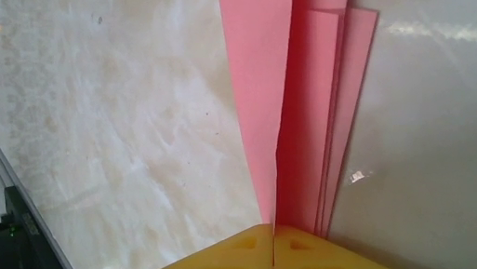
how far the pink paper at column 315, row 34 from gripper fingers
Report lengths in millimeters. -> 53 mm
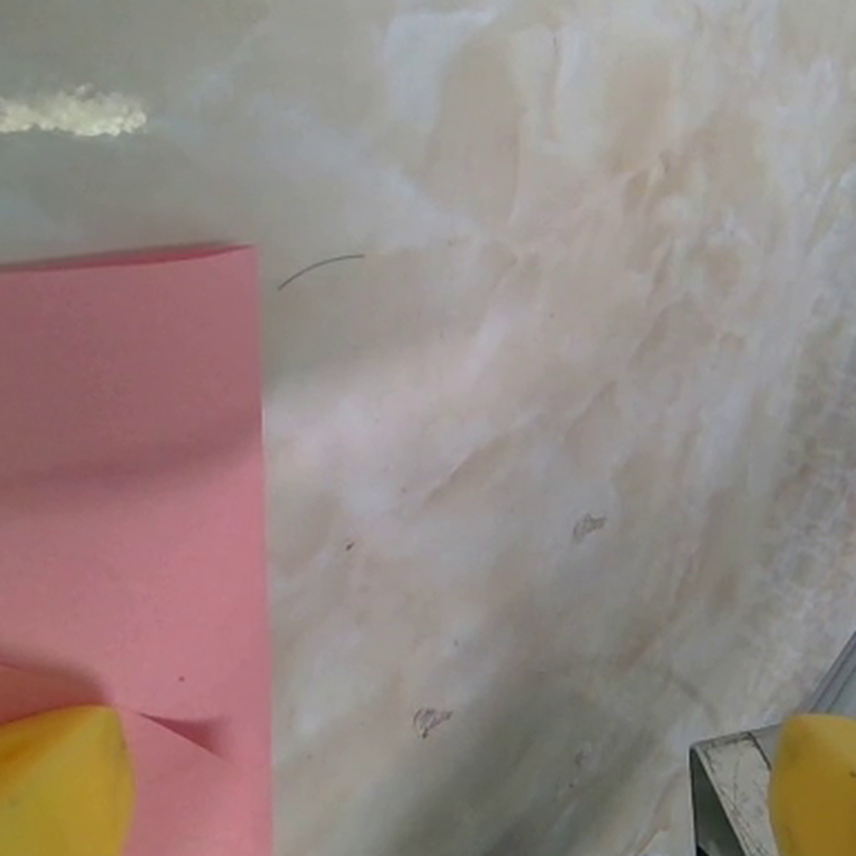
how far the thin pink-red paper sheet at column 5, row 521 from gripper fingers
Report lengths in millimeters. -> 51 mm
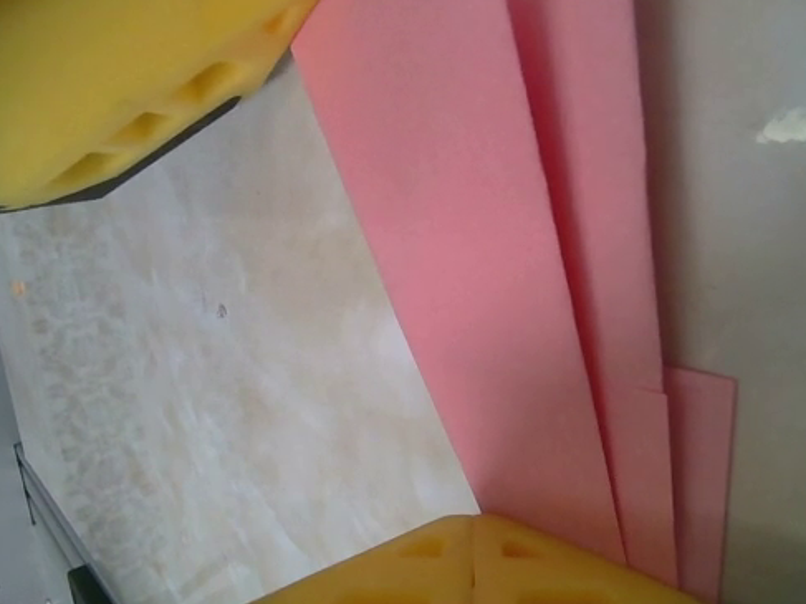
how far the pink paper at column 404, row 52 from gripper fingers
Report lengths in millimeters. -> 67 mm
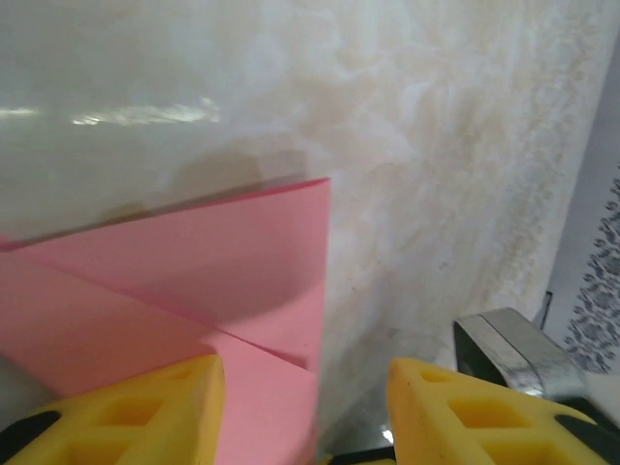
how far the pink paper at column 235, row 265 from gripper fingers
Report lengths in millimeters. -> 32 mm
